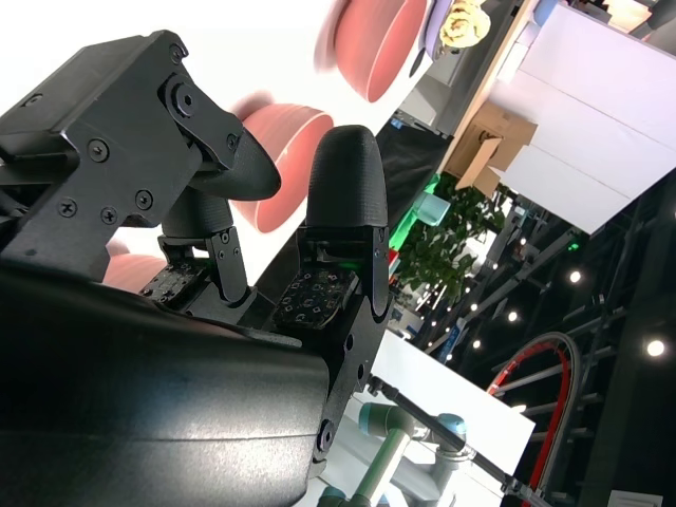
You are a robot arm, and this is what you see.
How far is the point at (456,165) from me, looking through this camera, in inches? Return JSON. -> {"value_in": 86.0}
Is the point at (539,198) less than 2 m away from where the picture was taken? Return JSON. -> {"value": false}
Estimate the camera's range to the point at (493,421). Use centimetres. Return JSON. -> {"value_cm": 200.3}
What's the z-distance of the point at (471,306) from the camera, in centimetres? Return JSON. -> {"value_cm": 526.7}
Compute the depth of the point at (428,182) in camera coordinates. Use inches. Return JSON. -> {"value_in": 45.4}
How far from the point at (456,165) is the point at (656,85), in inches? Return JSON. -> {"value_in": 35.0}
